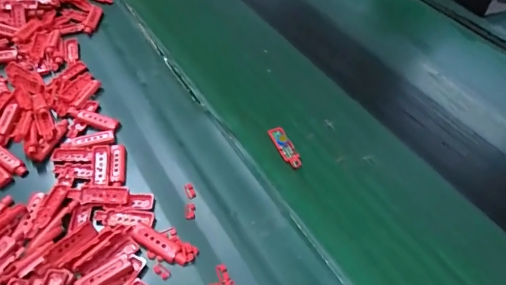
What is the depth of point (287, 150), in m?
0.43
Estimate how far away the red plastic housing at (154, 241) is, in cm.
35.5
